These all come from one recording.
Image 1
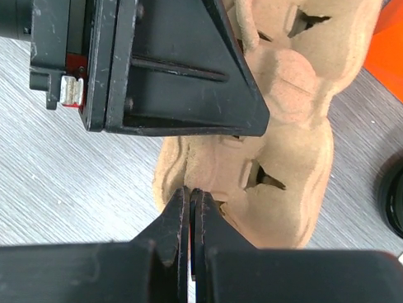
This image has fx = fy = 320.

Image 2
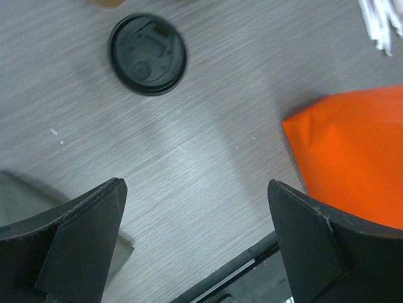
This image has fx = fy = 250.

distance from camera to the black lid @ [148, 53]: 26.4 cm
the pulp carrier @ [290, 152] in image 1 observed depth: 19.5 cm
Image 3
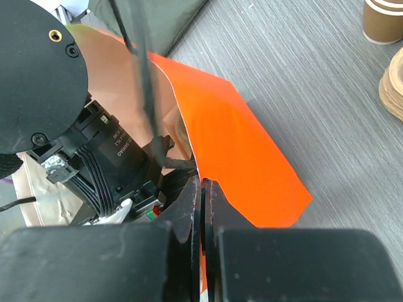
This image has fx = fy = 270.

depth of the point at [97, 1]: 59.2 cm
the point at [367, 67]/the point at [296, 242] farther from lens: The point at [367, 67]
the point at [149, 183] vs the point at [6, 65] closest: The point at [6, 65]
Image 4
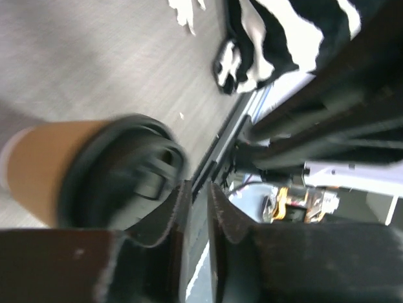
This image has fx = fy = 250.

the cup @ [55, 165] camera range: 12.3 cm
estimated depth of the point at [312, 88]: 11.7 cm
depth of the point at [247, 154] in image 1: 20.0 cm
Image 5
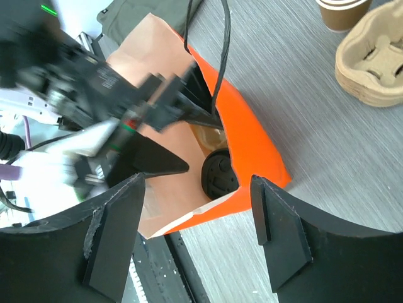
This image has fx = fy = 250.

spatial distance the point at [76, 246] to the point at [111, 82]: 16.1 cm
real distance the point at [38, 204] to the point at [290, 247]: 14.7 cm
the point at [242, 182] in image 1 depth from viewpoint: 20.1 cm
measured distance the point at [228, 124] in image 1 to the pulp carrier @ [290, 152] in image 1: 6.8 cm
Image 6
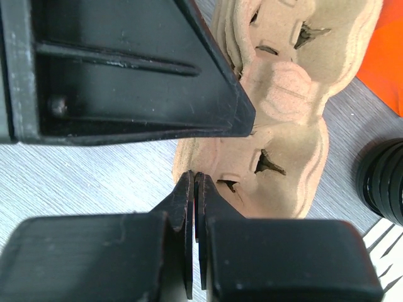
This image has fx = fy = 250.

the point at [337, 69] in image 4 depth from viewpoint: 11.1 cm
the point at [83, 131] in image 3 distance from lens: 17.1 cm
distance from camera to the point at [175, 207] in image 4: 9.7 cm
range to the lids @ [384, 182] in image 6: 22.9 cm
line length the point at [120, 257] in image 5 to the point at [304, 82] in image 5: 43.1 cm
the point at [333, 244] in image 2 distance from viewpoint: 7.7 cm
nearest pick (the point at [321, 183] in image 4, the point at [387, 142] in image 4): The point at [387, 142] in image 4
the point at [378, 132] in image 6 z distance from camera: 27.7 cm
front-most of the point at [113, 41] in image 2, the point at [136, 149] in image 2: The point at [113, 41] in image 2
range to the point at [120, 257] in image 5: 10.9 cm
